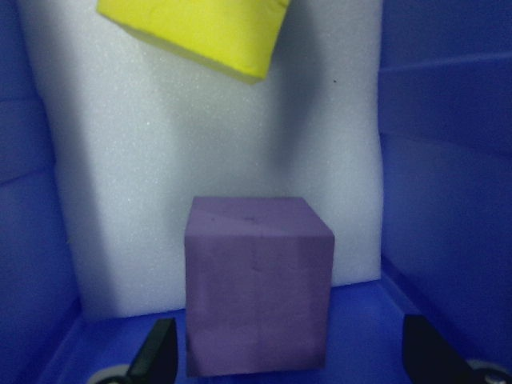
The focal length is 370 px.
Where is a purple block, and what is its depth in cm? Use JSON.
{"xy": [258, 292], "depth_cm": 14.8}
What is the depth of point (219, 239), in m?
0.142
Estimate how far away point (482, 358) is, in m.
0.139
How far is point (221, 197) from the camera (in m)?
0.197
